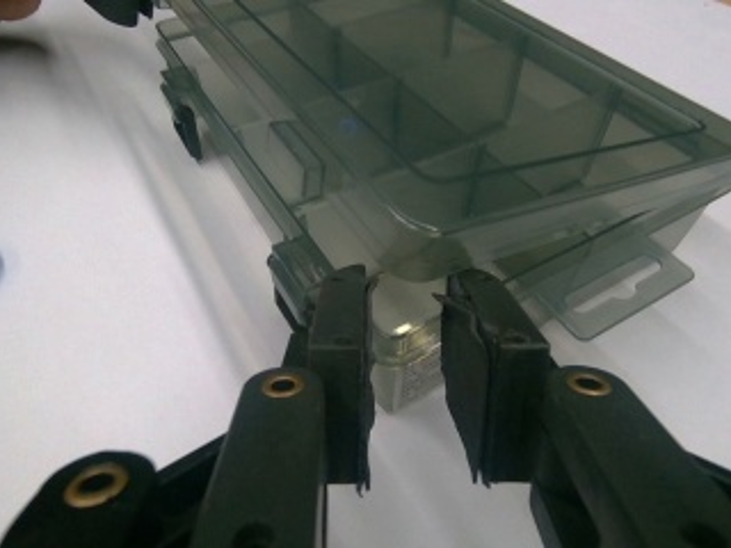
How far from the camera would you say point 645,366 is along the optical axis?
0.499 feet

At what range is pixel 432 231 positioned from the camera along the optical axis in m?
0.09

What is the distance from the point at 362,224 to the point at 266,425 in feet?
0.17

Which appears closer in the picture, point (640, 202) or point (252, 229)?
point (640, 202)

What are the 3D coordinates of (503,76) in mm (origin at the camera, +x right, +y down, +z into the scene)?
(58, -83, 207)

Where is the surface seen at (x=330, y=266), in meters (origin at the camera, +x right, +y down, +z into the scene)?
(-0.008, -0.002, 0.112)

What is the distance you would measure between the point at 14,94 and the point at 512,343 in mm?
295

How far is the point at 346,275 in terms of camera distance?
93mm

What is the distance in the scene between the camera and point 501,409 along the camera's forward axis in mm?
75

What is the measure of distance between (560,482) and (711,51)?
31.3cm

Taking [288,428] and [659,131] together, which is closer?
[288,428]

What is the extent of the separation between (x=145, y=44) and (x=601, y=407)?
32.0cm

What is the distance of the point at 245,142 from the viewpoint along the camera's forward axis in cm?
16.5

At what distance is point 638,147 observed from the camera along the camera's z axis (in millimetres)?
162

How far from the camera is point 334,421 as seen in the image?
7.1 centimetres

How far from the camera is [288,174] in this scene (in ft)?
0.46

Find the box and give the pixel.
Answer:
(476, 126)

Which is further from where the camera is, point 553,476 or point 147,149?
point 147,149
